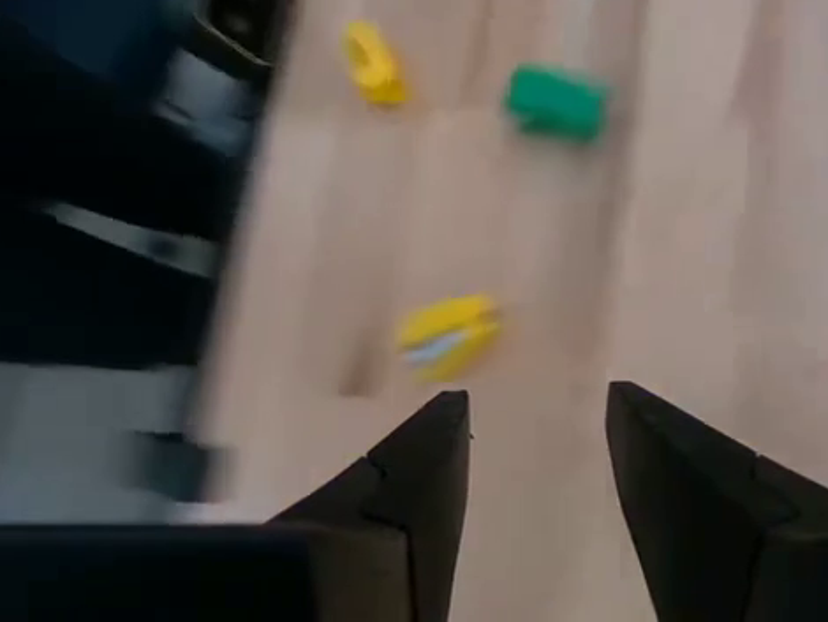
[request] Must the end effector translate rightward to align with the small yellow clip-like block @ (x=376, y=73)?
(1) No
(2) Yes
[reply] (1) No
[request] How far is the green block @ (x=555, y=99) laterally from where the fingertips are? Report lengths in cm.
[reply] 1.7 cm right.
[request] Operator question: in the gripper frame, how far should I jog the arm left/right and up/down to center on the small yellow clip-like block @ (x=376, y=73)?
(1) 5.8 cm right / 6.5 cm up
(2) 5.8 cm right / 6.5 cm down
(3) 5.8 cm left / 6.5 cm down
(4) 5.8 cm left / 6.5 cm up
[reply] (4) 5.8 cm left / 6.5 cm up
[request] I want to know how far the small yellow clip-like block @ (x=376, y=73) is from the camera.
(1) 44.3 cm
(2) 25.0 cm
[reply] (2) 25.0 cm
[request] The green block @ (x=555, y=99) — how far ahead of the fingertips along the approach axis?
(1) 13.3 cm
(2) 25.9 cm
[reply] (1) 13.3 cm
